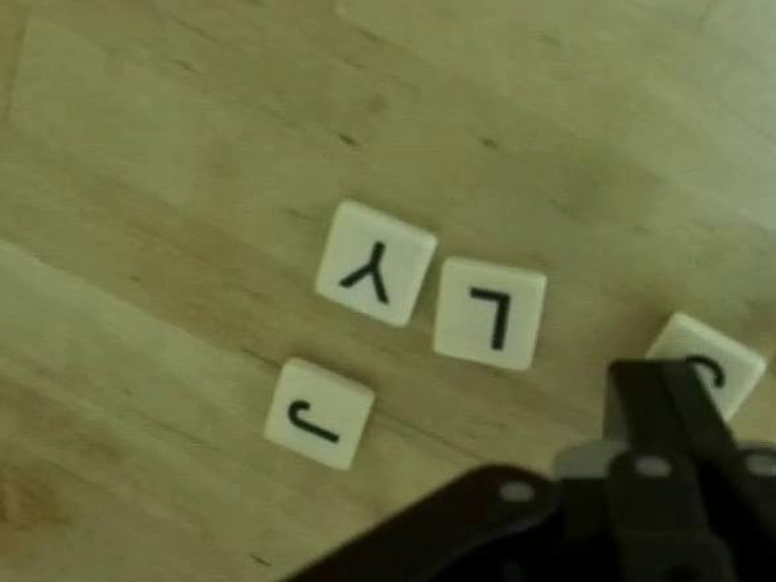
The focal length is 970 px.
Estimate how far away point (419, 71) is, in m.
0.165
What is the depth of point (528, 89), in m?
0.163
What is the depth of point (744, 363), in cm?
17.4
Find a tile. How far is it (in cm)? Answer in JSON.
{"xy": [491, 294], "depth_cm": 17.4}
